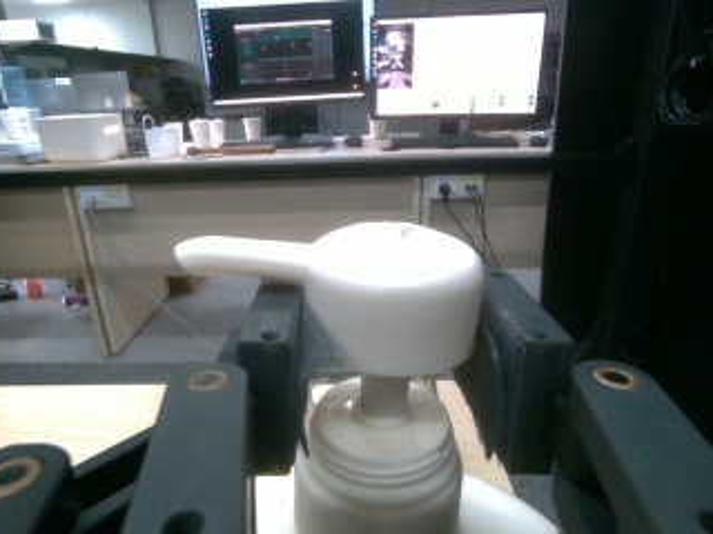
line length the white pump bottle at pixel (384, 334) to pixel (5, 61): 229.9 inches.
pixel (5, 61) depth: 174.7 inches.
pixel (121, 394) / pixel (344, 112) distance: 69.6 inches.
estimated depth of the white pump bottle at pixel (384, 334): 3.2 inches.
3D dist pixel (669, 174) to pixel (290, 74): 53.4 inches.
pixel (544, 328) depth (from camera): 3.1 inches.
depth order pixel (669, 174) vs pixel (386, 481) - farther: Pixel (669, 174).
